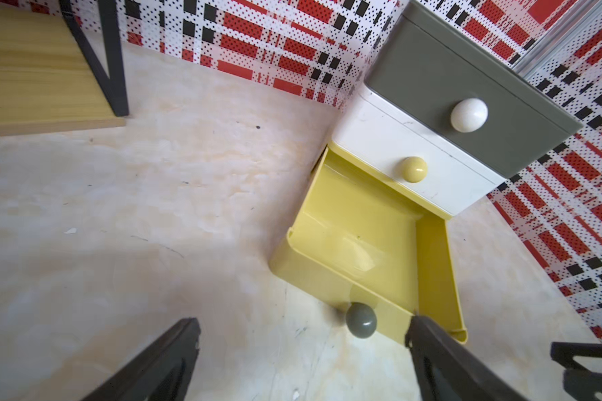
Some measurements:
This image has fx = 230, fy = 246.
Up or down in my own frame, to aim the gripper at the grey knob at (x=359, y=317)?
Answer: Down
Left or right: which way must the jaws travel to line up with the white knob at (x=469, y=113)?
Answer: Right
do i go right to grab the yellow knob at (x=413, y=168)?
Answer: Yes
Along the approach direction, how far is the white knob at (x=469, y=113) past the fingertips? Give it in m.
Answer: Approx. 0.158 m
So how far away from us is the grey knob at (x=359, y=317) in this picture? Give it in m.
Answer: Approx. 0.208 m
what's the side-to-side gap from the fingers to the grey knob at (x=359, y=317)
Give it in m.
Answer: Right: 0.051 m
